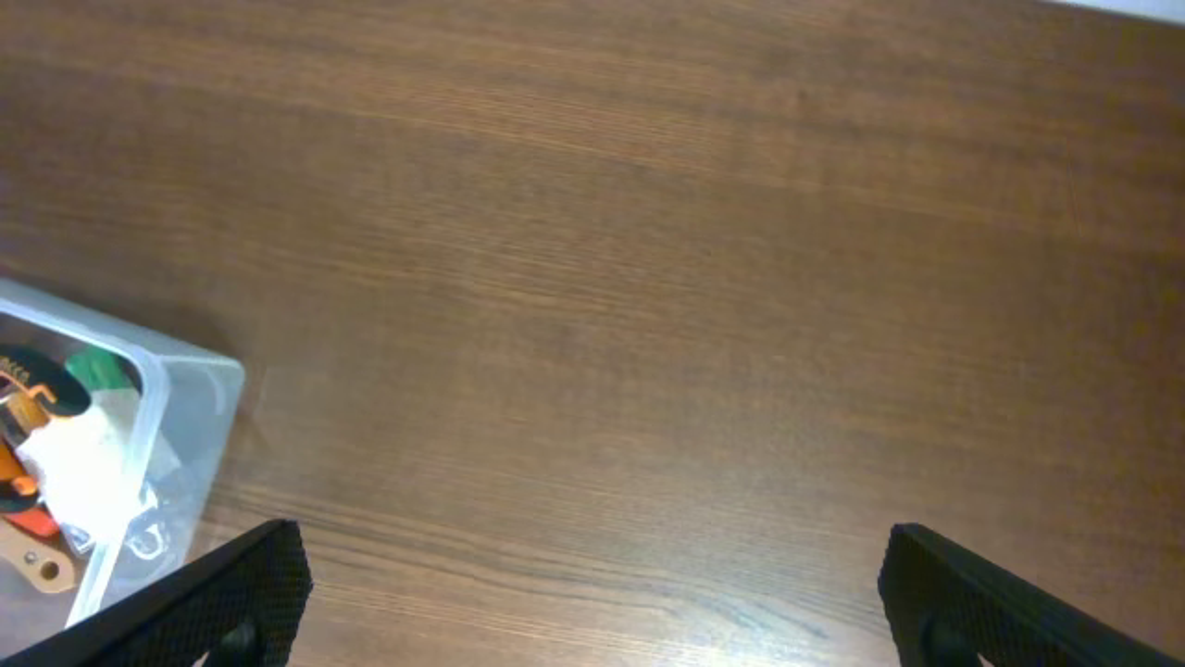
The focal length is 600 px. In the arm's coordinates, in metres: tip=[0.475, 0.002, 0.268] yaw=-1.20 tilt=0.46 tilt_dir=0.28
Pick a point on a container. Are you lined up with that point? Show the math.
Container: at (191, 378)
Where the gripper would land: (568, 400)
Error right in the image ≈ -0.196 m
Error up in the image ≈ 0.016 m
Image right, in the arm's axes = (cos(yaw), sin(yaw)) = (cos(-1.20), sin(-1.20)) = (0.362, -0.932)
Image up, in the arm's axes = (-sin(yaw), cos(yaw)) = (0.932, 0.362)
Move = error right × image right + error up × image up = -0.196 × (0.362, -0.932) + 0.016 × (0.932, 0.362) = (-0.056, 0.188) m
New position = tip + move = (0.475, 0.002) + (-0.056, 0.188) = (0.419, 0.190) m
Length of the move = √((-0.056)² + 0.188²) = 0.196 m
Lined up (within 0.02 m)? 0.196 ≥ 0.02, so no
